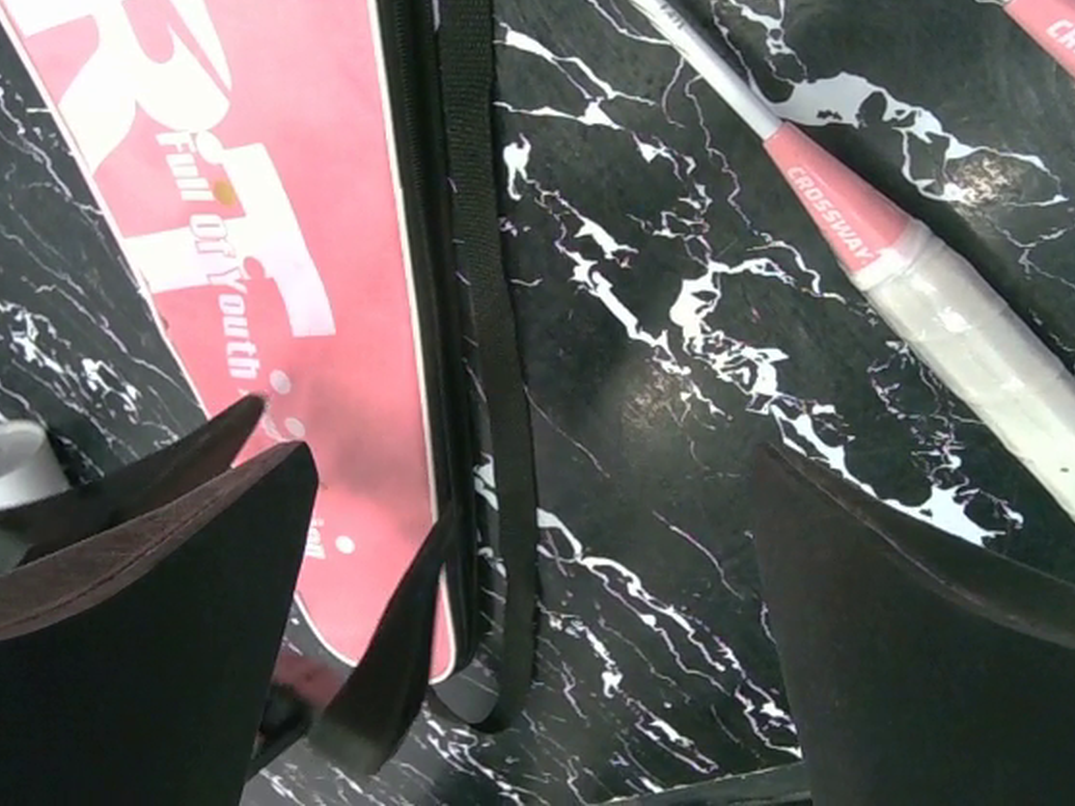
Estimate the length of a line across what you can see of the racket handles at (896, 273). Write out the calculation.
Real size ≈ 2.5 cm
Edge pixels: (869, 301), (937, 235)
Size in pixels = √((937 - 869)² + (301 - 235)²) = 95 px
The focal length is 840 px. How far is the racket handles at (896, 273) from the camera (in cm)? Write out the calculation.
Depth = focal length × real size / size in pixels = 840 × 2.5 / 95 = 22.1 cm
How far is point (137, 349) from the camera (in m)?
0.445
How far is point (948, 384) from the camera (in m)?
0.240
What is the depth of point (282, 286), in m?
0.352
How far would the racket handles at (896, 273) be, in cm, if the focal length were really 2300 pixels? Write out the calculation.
Depth = focal length × real size / size in pixels = 2300 × 2.5 / 95 = 60.5 cm
